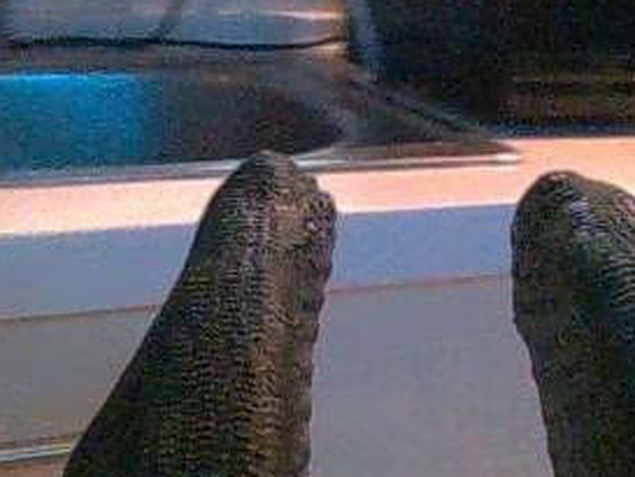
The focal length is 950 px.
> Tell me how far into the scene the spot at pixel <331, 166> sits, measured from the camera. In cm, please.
46.0 centimeters
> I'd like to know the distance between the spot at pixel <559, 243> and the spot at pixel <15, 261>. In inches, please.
11.6 inches
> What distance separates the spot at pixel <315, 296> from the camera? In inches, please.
3.5 inches
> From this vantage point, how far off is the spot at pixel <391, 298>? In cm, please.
40.4 centimeters
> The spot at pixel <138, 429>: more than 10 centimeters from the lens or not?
no
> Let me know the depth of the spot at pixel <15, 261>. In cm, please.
34.7 centimeters
